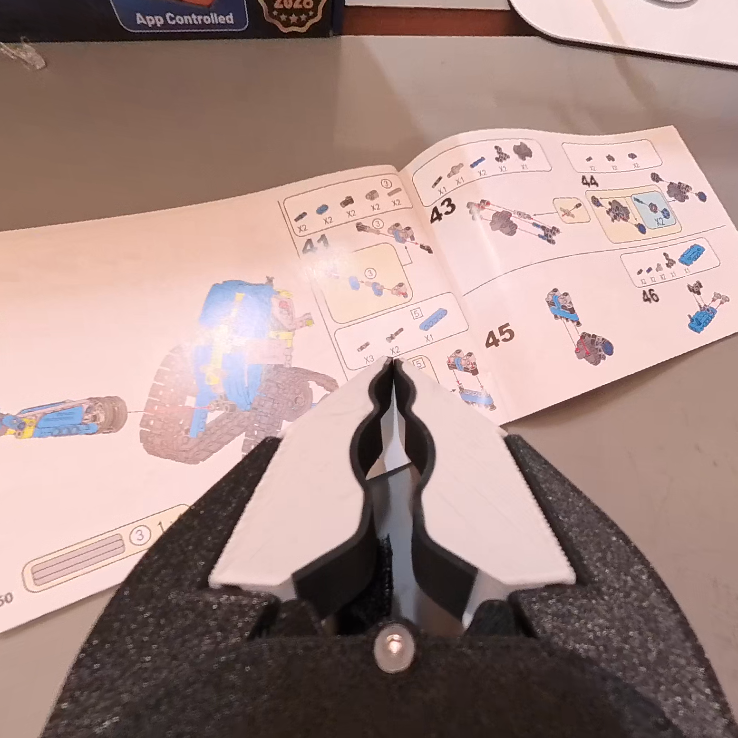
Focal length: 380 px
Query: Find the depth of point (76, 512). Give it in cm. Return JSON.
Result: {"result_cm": 12.8}
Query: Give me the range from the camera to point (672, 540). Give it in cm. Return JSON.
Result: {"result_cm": 14.6}
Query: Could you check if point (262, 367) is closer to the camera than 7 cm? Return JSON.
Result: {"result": false}
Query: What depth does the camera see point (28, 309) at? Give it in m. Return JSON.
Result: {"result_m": 0.148}
